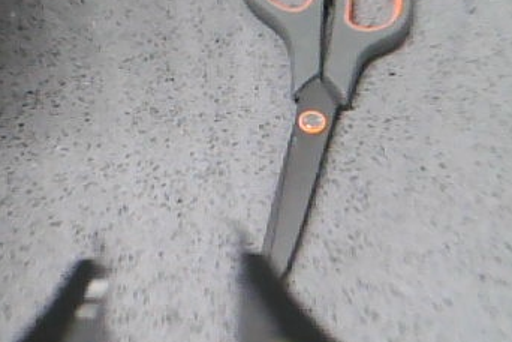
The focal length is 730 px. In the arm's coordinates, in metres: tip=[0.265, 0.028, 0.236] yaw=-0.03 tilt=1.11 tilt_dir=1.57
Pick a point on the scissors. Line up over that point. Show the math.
Scissors: pixel (331, 48)
Spot straight below the gripper: below the image
Gap right in the image ≈ 0.064 m
Gap up in the image ≈ 0.172 m
Image right, in the arm's axes = (cos(yaw), sin(yaw)) = (cos(-0.03), sin(-0.03)) = (1.000, -0.030)
Image up, in the arm's axes = (-sin(yaw), cos(yaw)) = (0.030, 1.000)
Move = gap right * image right + gap up * image up = 0.064 * (1.000, -0.030) + 0.172 * (0.030, 1.000) = (0.069, 0.170) m
Goal = tip + move = (0.265, 0.028) + (0.069, 0.170) = (0.334, 0.198) m
Length of the move = sqrt(0.069^2 + 0.170^2) = 0.183 m
Already lined up (within 0.02 m)? 0.183 >= 0.02, so no
